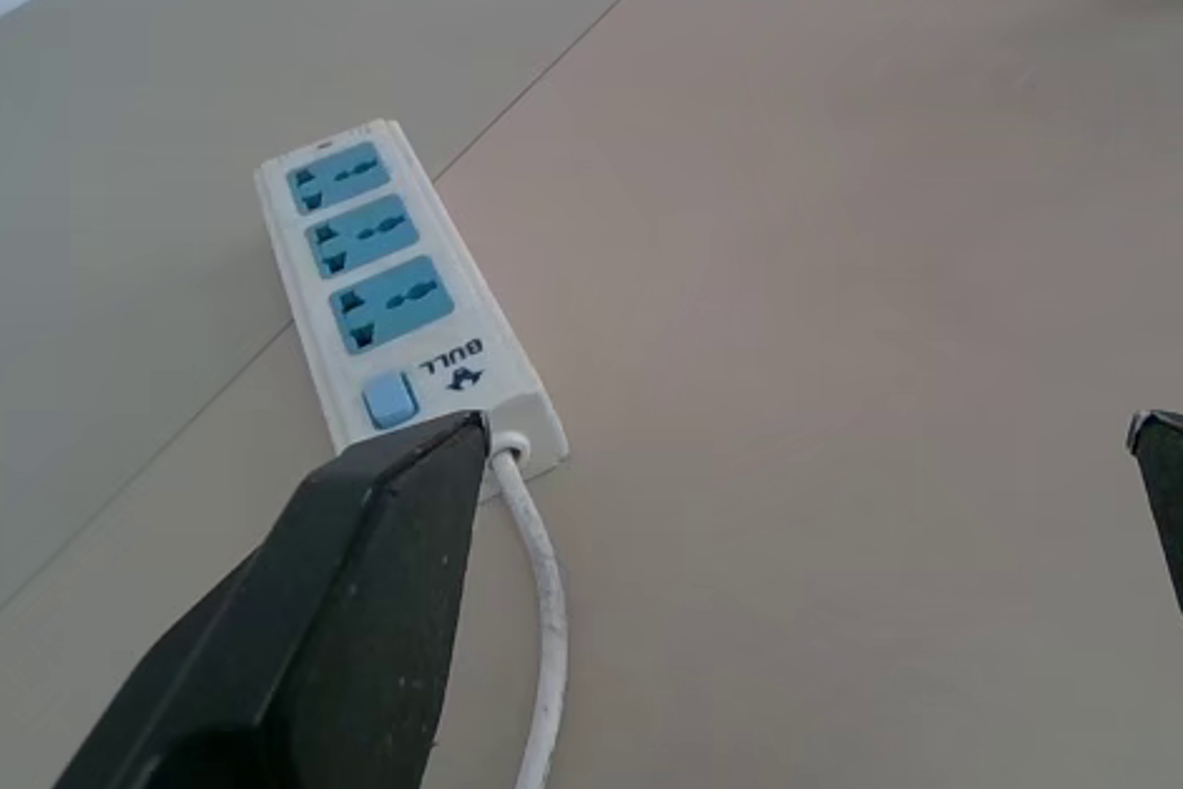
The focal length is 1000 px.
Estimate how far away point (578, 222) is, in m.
0.36
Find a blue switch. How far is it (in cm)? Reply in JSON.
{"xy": [388, 393], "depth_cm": 25.1}
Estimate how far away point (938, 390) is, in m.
0.28
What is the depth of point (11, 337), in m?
0.36
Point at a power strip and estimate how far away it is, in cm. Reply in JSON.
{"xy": [408, 342], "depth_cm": 26.6}
